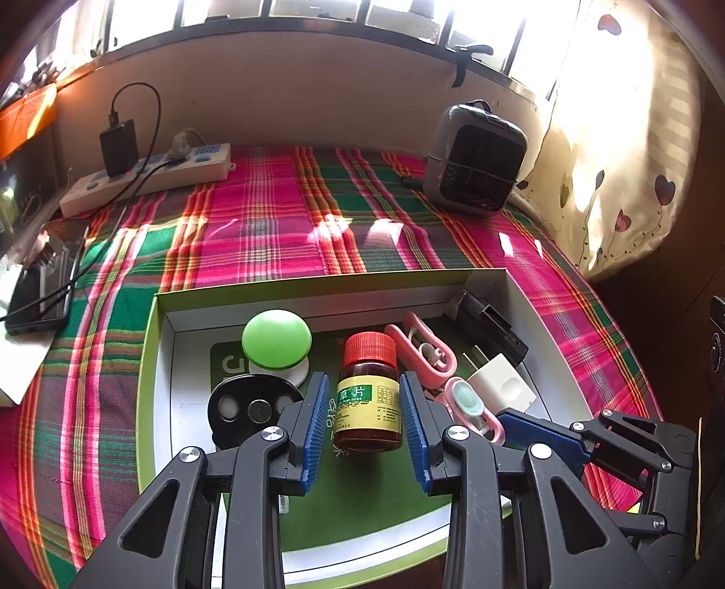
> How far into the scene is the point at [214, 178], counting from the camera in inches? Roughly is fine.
Measured from the camera, the point at [214, 178] is 11 inches away.
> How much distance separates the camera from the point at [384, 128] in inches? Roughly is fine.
The camera is separated from the point at [384, 128] by 16 inches.
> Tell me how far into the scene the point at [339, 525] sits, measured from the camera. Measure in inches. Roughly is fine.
In this image, the depth of the point at [339, 525] is roughly 4 inches.
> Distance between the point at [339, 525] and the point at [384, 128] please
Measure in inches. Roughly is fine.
The actual distance between the point at [339, 525] and the point at [384, 128] is close to 20 inches.
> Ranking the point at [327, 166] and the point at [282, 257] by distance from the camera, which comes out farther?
Of the point at [327, 166] and the point at [282, 257], the one sitting further away is the point at [327, 166].
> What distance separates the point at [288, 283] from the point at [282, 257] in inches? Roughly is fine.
The actual distance between the point at [288, 283] and the point at [282, 257] is close to 3 inches.
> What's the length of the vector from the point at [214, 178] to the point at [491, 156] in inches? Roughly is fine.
The vector from the point at [214, 178] to the point at [491, 156] has a length of 13 inches.
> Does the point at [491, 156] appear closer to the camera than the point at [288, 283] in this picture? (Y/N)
N.
